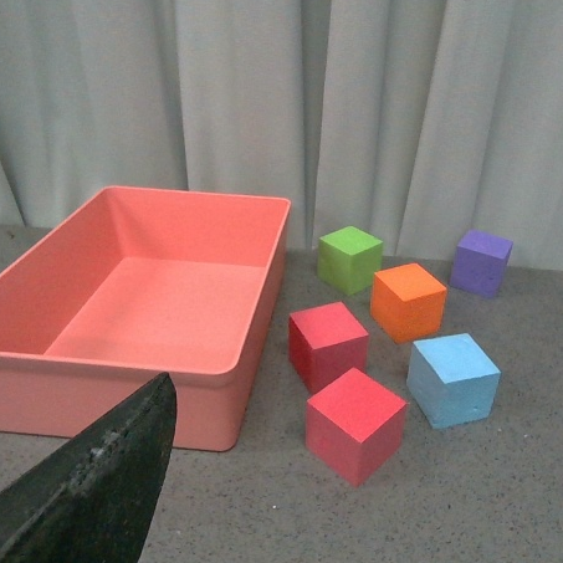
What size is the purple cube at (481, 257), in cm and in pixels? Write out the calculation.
Actual span ~ 7.8 cm
Endpoints: (471, 291), (489, 234)
Span in pixels = sqrt((489 - 471)**2 + (291 - 234)**2) = 60 px
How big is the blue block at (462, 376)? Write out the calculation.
Actual span ~ 8.8 cm
Endpoints: (410, 389), (498, 368)
Span in pixels = sqrt((498 - 410)**2 + (389 - 368)**2) = 90 px
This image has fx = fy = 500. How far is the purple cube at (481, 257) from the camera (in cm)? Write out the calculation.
Depth = focal length * actual span / span in pixels = 500 * 7.8 / 60 = 65.0 cm
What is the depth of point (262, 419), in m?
0.458
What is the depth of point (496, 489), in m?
0.407
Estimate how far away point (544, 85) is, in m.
0.596
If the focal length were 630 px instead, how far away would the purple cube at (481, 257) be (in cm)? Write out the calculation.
Depth = focal length * actual span / span in pixels = 630 * 7.8 / 60 = 81.9 cm
